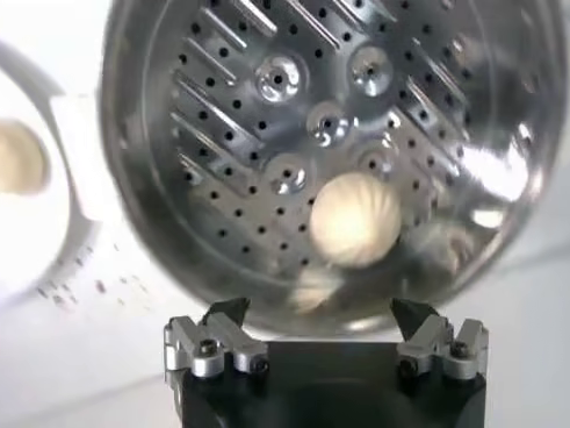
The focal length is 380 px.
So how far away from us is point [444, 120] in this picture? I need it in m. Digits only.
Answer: 0.329
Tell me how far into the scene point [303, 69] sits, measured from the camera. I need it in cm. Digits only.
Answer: 31.1
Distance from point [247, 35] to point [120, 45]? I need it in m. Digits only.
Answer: 0.099
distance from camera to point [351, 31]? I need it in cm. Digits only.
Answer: 30.7
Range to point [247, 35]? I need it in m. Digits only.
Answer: 0.298
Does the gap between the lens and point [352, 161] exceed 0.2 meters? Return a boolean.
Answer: true
